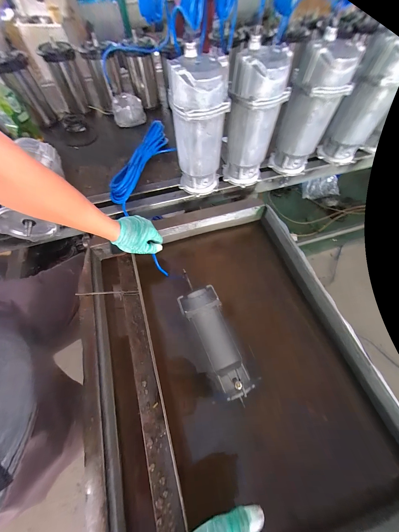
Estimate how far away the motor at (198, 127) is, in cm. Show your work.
Edge pixels: (195, 41), (199, 195)
Actual size ≈ 42.0 cm
Apparent size = sqrt((199 - 195)^2 + (195 - 41)^2) = 154 px
Focal length ≈ 190 px
Distance = focal length * actual size / apparent size = 190 * 42.0 / 154 = 51.8 cm
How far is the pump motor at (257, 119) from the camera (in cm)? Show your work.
Edge pixels: (259, 34), (232, 184)
Actual size ≈ 42.8 cm
Apparent size = sqrt((259 - 232)^2 + (184 - 34)^2) = 152 px
Distance = focal length * actual size / apparent size = 190 * 42.8 / 152 = 53.5 cm
